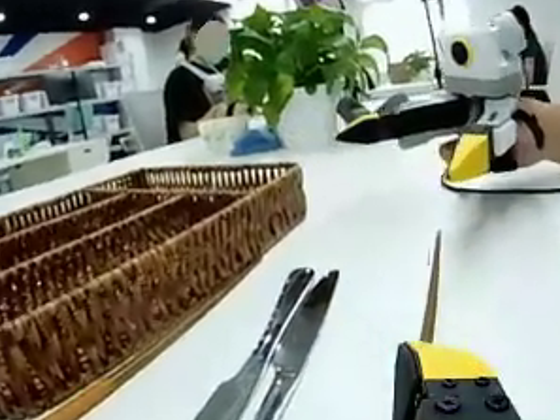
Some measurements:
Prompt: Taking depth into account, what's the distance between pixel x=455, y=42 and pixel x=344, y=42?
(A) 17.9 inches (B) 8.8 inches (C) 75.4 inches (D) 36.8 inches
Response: A

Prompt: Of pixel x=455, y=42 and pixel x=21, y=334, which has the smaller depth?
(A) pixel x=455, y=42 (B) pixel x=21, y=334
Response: B

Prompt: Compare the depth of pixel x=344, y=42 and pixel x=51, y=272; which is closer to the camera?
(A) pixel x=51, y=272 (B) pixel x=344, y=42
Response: A

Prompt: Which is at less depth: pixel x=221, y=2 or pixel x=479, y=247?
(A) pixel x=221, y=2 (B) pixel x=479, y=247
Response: B

